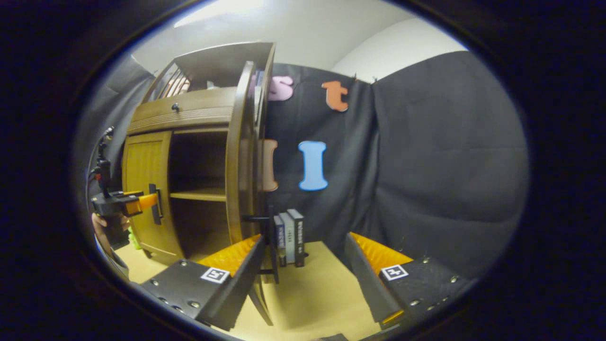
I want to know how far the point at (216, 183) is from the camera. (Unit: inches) Roughly 25.7 in
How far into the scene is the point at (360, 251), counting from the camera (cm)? Roughly 10.3 cm
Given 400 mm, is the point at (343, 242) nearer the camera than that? No
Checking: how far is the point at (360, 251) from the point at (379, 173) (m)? Roughly 0.926 m
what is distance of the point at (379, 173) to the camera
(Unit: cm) Roughly 90.7 cm
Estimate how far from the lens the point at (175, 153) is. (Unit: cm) Roughly 62.6 cm
